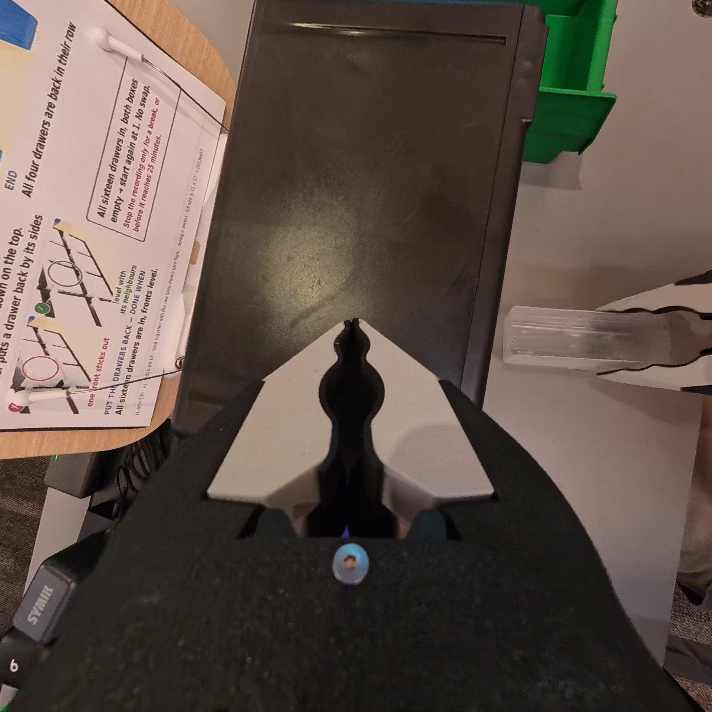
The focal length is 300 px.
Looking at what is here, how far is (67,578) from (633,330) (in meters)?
0.654

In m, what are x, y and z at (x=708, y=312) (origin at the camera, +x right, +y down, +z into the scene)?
(0.292, -0.036, 0.248)

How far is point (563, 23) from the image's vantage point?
364 millimetres

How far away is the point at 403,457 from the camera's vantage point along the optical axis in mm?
72

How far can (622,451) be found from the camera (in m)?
0.337

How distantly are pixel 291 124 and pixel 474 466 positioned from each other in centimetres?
18.9

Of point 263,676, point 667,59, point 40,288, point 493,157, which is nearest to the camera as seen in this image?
point 263,676

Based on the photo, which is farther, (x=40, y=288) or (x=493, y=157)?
(x=40, y=288)

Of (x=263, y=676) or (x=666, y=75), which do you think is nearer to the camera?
(x=263, y=676)

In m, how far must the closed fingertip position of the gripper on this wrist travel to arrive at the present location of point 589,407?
0.336

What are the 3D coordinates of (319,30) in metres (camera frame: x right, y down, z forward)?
(-0.020, -0.179, 0.164)

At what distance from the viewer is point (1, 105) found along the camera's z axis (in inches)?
6.61

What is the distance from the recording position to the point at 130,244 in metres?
0.221

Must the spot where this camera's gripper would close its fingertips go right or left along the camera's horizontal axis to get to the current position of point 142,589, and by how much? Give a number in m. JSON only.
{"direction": "left", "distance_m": 0.035}

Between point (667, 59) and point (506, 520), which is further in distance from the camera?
point (667, 59)

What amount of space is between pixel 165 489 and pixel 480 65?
8.92 inches

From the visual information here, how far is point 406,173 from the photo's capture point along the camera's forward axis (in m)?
0.155

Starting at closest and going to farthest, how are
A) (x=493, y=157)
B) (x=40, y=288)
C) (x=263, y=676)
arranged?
(x=263, y=676) → (x=493, y=157) → (x=40, y=288)

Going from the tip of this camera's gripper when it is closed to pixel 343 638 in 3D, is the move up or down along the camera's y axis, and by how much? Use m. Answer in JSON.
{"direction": "down", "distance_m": 0.054}

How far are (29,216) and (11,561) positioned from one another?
5.252 ft

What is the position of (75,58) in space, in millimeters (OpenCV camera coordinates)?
(-177, -187, 188)

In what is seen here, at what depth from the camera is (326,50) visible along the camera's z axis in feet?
0.536

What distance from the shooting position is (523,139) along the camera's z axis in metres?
0.152

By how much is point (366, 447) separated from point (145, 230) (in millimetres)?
252

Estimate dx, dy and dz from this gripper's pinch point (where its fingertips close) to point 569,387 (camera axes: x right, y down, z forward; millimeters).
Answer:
(247, 51, 193)

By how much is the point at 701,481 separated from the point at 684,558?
0.107 metres

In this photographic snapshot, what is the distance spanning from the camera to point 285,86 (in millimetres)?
165
